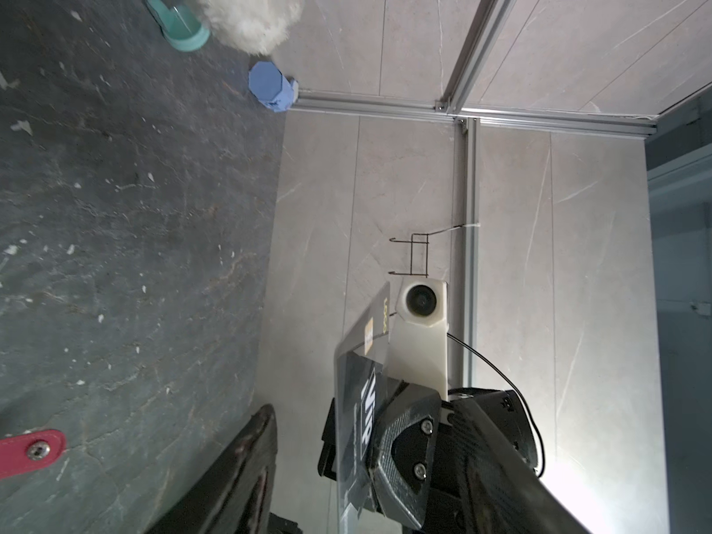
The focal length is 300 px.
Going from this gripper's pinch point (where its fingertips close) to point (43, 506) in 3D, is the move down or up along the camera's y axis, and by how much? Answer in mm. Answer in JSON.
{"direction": "down", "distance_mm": 117}

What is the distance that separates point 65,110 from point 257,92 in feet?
1.106

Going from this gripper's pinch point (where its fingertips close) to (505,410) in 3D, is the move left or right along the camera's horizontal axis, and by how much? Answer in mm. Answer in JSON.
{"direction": "right", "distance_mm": 119}

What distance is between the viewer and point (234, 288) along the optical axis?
518 millimetres

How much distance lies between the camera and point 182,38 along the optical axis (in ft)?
0.960

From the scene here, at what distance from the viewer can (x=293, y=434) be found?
0.708 m

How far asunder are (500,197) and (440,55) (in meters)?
0.341

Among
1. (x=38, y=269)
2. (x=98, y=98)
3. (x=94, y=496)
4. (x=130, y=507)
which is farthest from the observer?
(x=130, y=507)

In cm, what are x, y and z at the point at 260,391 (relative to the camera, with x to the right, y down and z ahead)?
(-21.8, 26.8, 71.4)

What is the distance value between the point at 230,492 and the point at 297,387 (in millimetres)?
693

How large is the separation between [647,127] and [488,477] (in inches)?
41.19

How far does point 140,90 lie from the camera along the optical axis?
0.919 feet

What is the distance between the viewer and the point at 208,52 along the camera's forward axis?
0.381 meters

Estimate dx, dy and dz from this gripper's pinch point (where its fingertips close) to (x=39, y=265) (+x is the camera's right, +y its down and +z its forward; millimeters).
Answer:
(-218, -48, 117)

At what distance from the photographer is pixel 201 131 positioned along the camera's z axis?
38.4 centimetres

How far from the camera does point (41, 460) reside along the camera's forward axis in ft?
0.662

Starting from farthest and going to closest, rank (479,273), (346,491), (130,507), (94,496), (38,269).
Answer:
(479,273) → (130,507) → (94,496) → (38,269) → (346,491)

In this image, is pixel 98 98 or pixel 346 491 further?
pixel 98 98

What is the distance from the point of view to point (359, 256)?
0.744m

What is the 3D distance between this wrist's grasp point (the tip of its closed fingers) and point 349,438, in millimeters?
15

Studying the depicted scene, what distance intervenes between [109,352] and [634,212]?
3.462 ft

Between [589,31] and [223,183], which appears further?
[589,31]

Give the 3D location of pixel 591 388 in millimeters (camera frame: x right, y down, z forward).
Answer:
(557, 268, 695)

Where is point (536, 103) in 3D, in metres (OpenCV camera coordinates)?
(0.446, -0.379, 0.703)

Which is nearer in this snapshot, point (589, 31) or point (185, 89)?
point (185, 89)

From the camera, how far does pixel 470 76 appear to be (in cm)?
60.9

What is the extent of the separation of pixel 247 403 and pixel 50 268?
480mm
